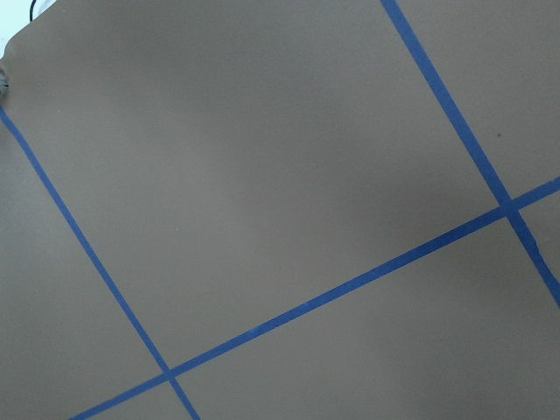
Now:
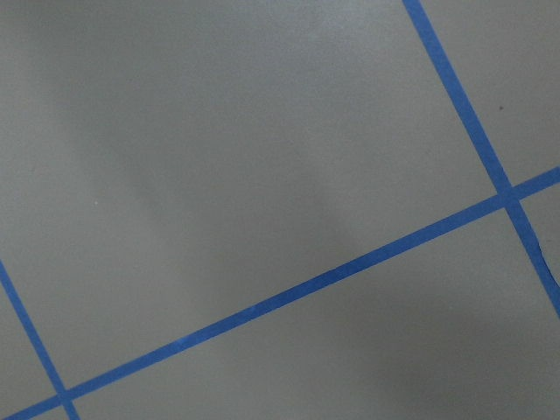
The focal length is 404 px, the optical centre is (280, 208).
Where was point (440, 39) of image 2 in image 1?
[444, 81]
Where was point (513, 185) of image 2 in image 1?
[512, 198]
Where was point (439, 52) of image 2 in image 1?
[444, 91]
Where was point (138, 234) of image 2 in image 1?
[211, 250]
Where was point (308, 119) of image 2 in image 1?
[338, 154]
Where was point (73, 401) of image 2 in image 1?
[176, 377]
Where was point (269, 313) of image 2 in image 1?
[319, 307]
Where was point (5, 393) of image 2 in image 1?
[124, 372]
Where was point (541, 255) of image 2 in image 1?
[538, 253]
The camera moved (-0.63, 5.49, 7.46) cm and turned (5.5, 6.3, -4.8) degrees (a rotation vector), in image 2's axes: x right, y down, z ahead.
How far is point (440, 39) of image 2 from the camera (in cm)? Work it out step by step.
Same point in image 1: (444, 81)
Lens distortion: small
With the camera's turn undone = (444, 81) rotated by (-5.5, -6.3, 4.8) degrees = (399, 138)
Parallax in y = 138 − 39 = 99 px
Pixels from centre = 138 − 208 = -70 px
Depth = (focal length × move down − pixels from centre × move ahead) ÷ parallax = (404 × 5.49 − (-70) × 7.46) ÷ 99 = (2217.96 − (-522.2)) ÷ 99 = 2740.16 ÷ 99 = 27.7 cm
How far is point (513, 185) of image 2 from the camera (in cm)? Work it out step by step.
Same point in image 1: (512, 198)
Lens distortion: small
With the camera's turn undone = (512, 198) rotated by (-5.5, -6.3, 4.8) degrees = (456, 253)
Parallax in y = 253 − 185 = 68 px
Pixels from centre = 253 − 208 = 45 px
Depth = (focal length × move down − pixels from centre × move ahead) ÷ parallax = (404 × 5.49 − 45 × 7.46) ÷ 68 = (2217.96 − 335.7) ÷ 68 = 1882.26 ÷ 68 = 27.7 cm
